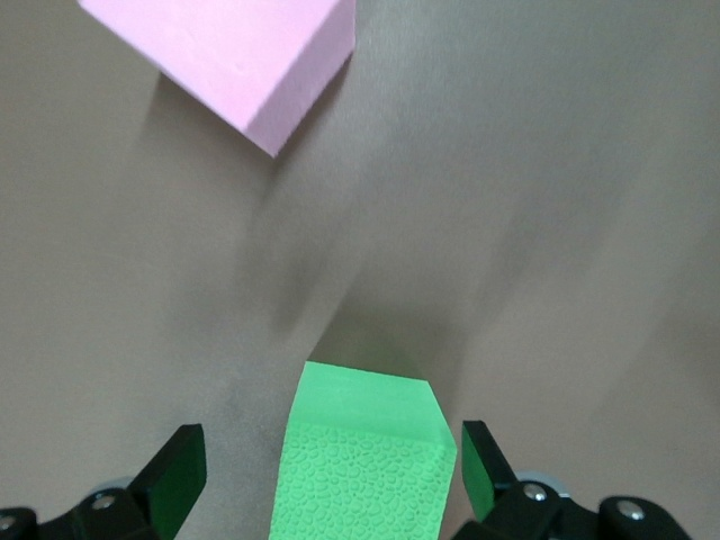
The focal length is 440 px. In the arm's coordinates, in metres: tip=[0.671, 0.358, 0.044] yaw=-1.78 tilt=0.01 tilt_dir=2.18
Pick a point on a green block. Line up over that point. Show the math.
Green block: pixel (360, 461)
Where the gripper would land: (333, 430)
Error right in the image ≈ 0.010 m
Error up in the image ≈ -0.005 m
Image right, in the arm's axes = (cos(yaw), sin(yaw)) = (cos(-1.78), sin(-1.78)) = (-0.208, -0.978)
Image up, in the arm's axes = (-sin(yaw), cos(yaw)) = (0.978, -0.208)
Move = error right × image right + error up × image up = 0.010 × (-0.208, -0.978) + (-0.005) × (0.978, -0.208) = (-0.007, -0.009) m
Goal = tip + move = (0.671, 0.358) + (-0.007, -0.009) = (0.664, 0.349) m
Distance to move = √((-0.007)² + (-0.009)²) = 0.011 m
Lined up already (within 0.02 m)? 0.011 < 0.02, so yes
